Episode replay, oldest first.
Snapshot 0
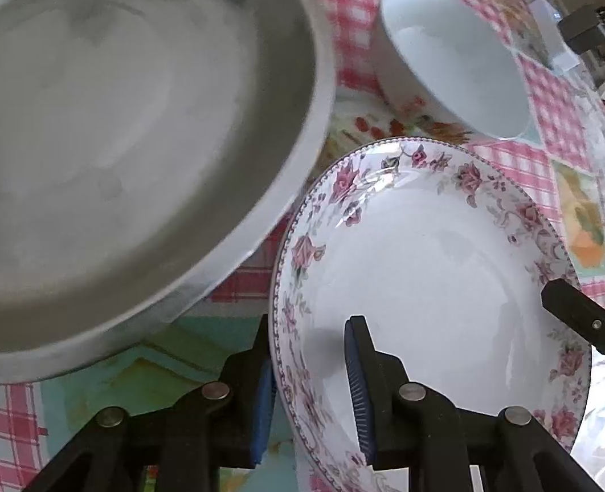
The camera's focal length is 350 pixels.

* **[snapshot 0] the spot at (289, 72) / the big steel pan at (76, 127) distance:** 0.093 meters.
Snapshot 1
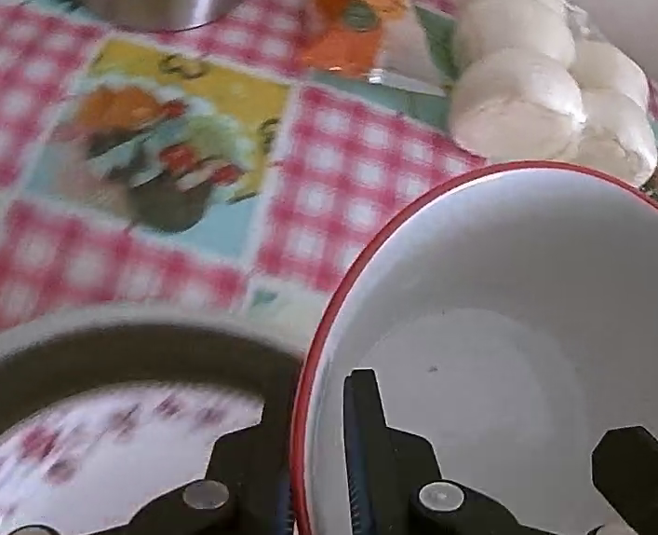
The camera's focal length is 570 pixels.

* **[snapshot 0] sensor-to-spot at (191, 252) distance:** 0.092 meters.
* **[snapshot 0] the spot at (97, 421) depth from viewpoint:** 0.063 meters.
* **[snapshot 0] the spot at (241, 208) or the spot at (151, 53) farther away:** The spot at (151, 53).
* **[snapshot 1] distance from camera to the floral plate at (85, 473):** 0.178 meters.
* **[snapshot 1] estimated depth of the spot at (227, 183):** 0.279 meters.
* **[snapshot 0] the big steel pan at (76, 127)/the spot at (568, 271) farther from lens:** The spot at (568, 271).
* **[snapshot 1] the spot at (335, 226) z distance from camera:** 0.288 meters.
